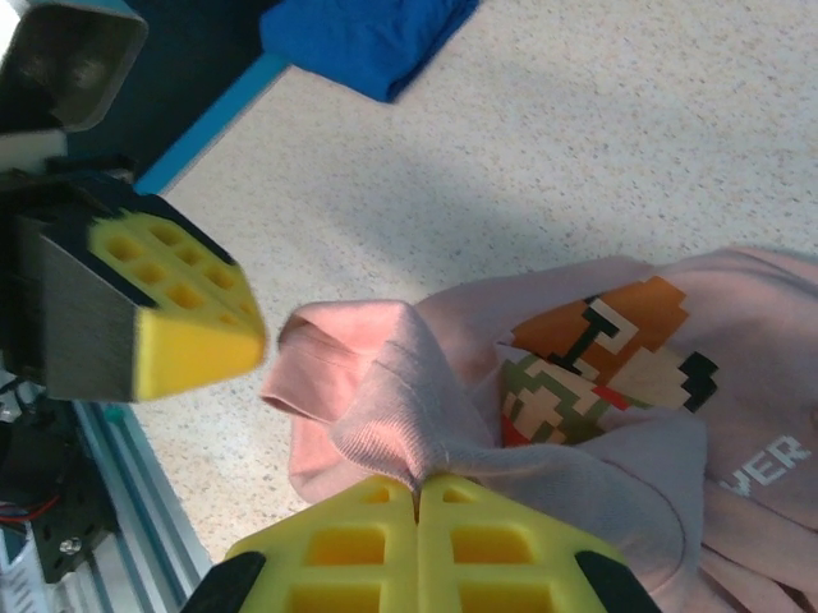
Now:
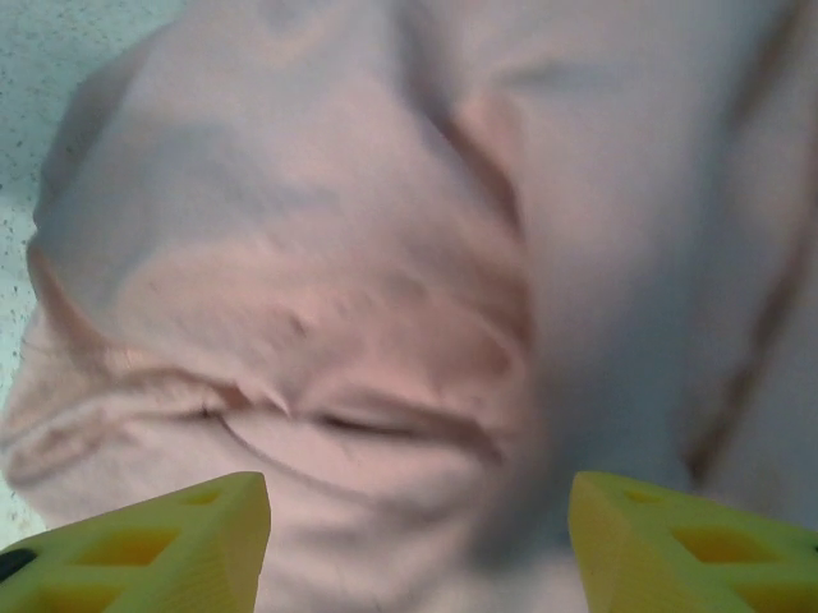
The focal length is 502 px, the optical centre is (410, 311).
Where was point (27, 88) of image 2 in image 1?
[375, 211]
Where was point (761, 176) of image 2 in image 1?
out of view
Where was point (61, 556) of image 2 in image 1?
on the gripper
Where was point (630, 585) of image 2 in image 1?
on the gripper
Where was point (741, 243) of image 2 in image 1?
out of view
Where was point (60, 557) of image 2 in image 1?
on the gripper
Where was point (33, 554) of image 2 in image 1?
on the gripper
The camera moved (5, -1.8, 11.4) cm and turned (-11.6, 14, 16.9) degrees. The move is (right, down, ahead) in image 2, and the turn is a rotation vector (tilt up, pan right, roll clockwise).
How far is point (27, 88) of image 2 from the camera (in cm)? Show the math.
Match in image 1: (375, 211)
Lens distortion: small
Without the rotation = (375, 211) rotated by (11.6, -14, -16.9) degrees = (194, 127)
Disparity in x = 194 - 27 = 167 px
Pixels from centre = 194 - 410 = -216 px
Depth = (focal length * move right - pixels from centre * move ahead) / disparity = (502 * 5 - (-216) * 11.4) / 167 = (2510 - (-2462.4)) / 167 = 4972.4 / 167 = 29.8 cm
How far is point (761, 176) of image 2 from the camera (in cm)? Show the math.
Match in image 1: out of view, so can't triangulate
Depth ~ 13.6 cm
